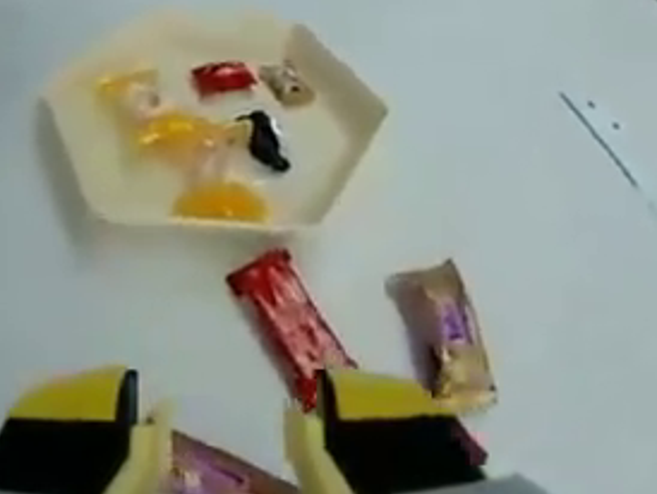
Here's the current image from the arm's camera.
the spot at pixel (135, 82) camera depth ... 29 cm
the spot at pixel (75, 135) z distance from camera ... 27 cm
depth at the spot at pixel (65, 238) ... 25 cm
